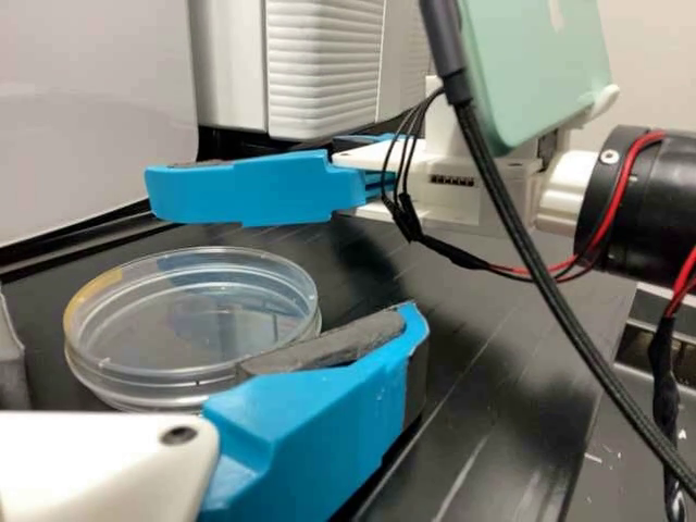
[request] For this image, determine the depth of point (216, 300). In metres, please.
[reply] About 0.228 m.
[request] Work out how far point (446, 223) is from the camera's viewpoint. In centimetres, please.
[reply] It's 21.5 cm away.
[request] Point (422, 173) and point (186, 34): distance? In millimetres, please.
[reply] Just about 241 mm.
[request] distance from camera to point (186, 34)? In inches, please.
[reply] I'd estimate 14.2 in.
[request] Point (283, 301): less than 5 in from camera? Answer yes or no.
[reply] no
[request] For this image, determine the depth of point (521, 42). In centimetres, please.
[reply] 14.8 cm.
